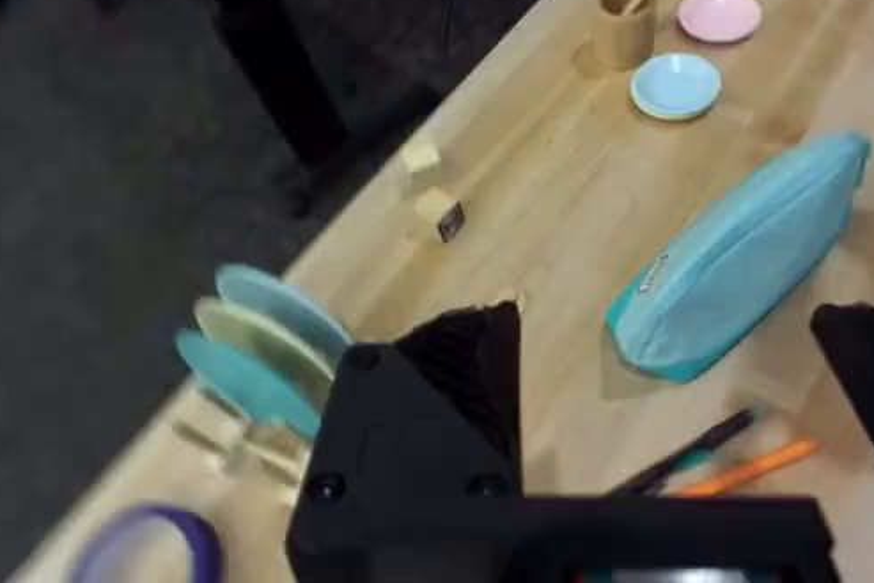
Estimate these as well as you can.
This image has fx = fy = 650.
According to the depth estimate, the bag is sixteen inches from the camera.
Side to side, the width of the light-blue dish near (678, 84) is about three inches.
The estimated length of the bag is nine inches.
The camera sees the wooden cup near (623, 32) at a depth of twenty-three inches.
